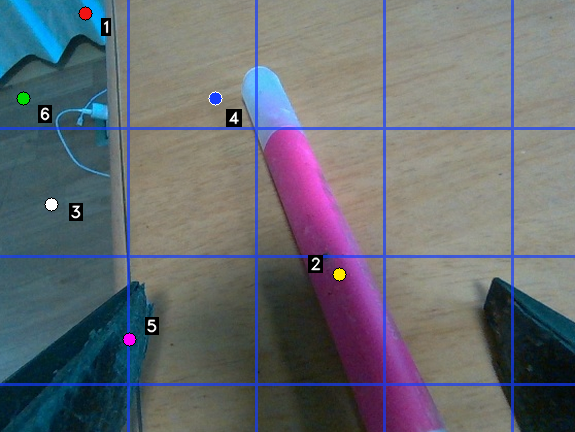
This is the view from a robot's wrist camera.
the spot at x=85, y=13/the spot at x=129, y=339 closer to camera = the spot at x=129, y=339
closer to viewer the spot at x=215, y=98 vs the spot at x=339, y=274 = the spot at x=339, y=274
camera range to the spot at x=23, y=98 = 1.07 meters
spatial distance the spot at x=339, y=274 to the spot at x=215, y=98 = 0.10 meters
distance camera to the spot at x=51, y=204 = 0.86 meters
